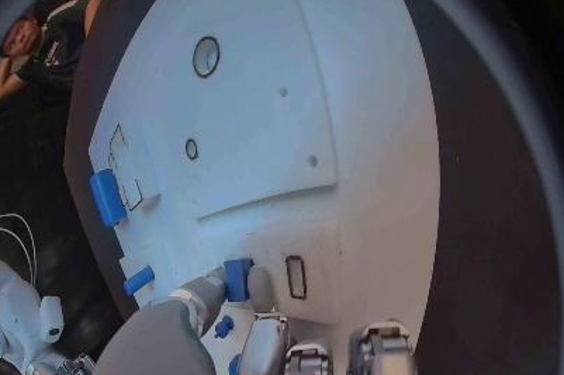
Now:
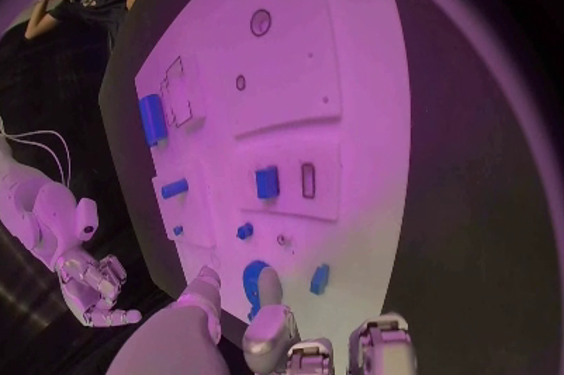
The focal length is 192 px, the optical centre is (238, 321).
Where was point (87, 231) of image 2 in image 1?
[53, 333]
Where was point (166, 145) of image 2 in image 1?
[127, 225]
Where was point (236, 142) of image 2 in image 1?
[199, 226]
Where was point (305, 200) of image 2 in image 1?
[295, 300]
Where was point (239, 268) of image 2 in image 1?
[223, 364]
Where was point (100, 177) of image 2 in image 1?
[78, 244]
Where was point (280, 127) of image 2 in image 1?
[251, 204]
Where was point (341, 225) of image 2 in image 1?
[342, 325]
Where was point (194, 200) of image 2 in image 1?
[164, 289]
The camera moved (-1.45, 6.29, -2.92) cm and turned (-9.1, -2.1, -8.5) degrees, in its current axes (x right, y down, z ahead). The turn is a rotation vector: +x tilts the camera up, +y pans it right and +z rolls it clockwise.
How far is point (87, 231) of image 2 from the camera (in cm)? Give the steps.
In image 1: (53, 333)
Lens distortion: too large to triangulate
Depth by eye ≈ 24.5 cm
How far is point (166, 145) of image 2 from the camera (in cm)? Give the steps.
In image 1: (127, 225)
Lens distortion: too large to triangulate
Depth by eye ≈ 25.7 cm
